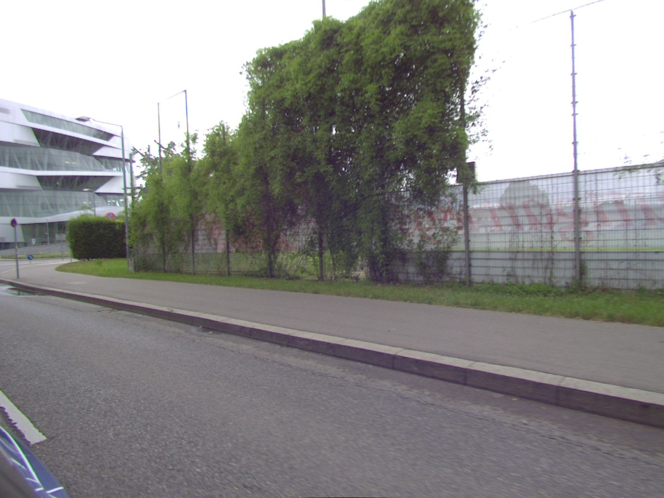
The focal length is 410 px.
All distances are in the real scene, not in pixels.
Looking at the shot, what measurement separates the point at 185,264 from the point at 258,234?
5888 millimetres

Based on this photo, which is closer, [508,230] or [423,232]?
[508,230]

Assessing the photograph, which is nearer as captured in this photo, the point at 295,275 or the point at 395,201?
the point at 395,201

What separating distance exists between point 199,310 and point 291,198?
17.8 feet

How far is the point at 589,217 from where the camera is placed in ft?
28.8

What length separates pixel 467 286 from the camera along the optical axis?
34.6 ft

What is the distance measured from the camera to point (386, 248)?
37.1 feet

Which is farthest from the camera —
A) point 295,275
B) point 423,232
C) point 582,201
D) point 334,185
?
point 295,275

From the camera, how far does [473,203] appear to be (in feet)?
34.1

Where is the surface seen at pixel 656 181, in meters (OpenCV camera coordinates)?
(6.50, -1.32, 8.01)

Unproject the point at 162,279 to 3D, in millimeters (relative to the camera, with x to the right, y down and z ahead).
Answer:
(-7161, 1275, 17846)

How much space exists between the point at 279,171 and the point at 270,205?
1532 millimetres

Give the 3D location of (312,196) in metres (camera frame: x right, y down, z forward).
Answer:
(-0.59, -1.60, 12.94)

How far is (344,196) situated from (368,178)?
1049mm

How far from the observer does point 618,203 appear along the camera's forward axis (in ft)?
27.6

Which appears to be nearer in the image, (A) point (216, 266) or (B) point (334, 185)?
(B) point (334, 185)

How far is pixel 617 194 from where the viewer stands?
8.44m

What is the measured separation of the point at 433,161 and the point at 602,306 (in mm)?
5088

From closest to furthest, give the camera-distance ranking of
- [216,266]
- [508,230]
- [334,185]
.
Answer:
1. [508,230]
2. [334,185]
3. [216,266]

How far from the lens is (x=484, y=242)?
10.3m

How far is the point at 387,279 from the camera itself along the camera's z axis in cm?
1208

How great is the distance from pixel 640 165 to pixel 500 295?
12.5 ft

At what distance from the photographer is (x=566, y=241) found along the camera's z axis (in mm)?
9033
